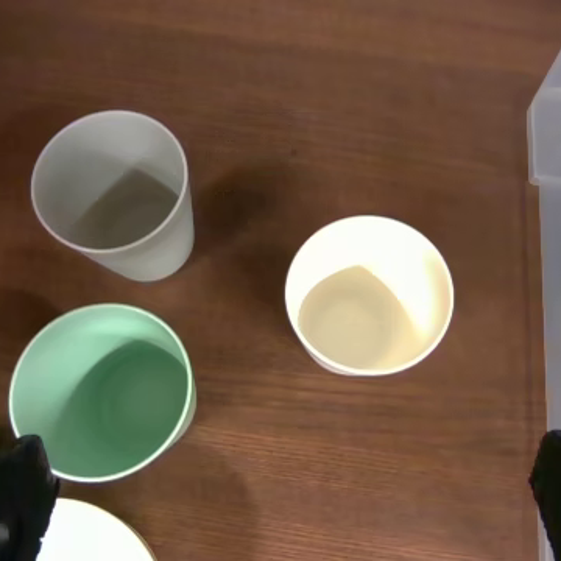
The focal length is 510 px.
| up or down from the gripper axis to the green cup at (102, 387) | down |
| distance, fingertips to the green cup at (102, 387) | 0.23 metres |
